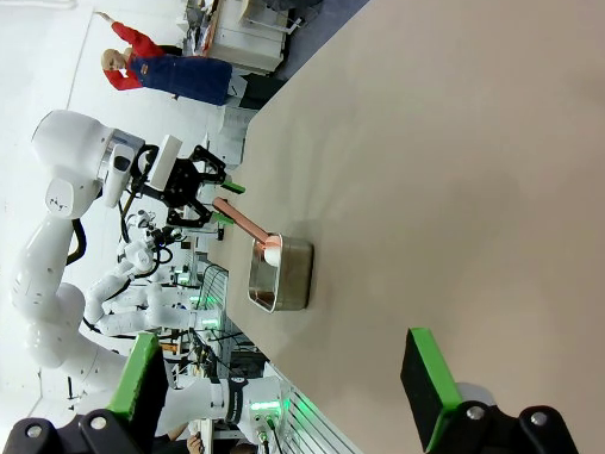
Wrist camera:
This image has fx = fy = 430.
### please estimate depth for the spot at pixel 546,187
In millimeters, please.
around 275 mm

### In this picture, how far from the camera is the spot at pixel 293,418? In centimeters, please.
around 102.4 cm

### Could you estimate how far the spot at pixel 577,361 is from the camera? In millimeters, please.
around 229 mm

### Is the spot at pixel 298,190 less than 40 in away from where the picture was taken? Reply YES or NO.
YES

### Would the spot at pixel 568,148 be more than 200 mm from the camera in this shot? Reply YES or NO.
YES

